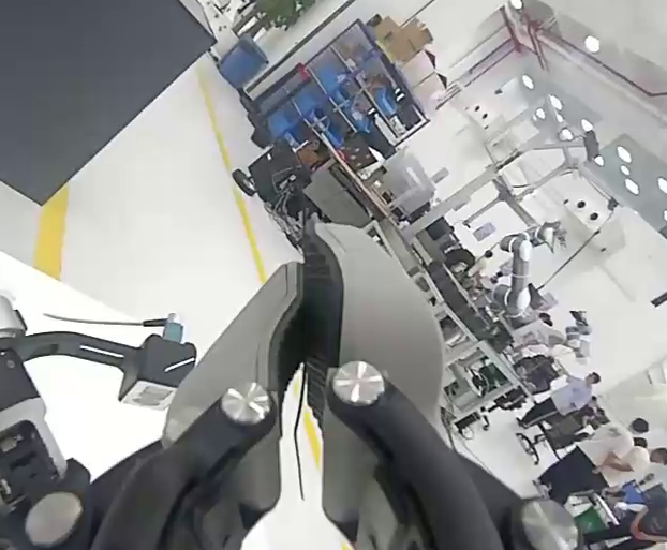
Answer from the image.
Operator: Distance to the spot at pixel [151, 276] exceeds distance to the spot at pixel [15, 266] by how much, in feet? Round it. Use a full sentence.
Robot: The distance from the camera to the spot at pixel [151, 276] minus the distance to the spot at pixel [15, 266] comes out to 6 feet.
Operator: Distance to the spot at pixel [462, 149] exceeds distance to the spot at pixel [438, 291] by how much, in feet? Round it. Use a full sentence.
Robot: The distance from the camera to the spot at pixel [462, 149] minus the distance to the spot at pixel [438, 291] comes out to 6 feet.
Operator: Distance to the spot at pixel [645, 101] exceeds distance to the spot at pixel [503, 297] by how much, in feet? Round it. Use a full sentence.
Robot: The distance from the camera to the spot at pixel [645, 101] minus the distance to the spot at pixel [503, 297] comes out to 3 feet.
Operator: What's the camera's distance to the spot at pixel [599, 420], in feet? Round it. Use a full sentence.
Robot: The camera is separated from the spot at pixel [599, 420] by 17 feet.
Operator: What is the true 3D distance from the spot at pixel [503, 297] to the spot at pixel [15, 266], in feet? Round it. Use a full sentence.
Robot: distance from the spot at pixel [503, 297] to the spot at pixel [15, 266] is roughly 15 feet
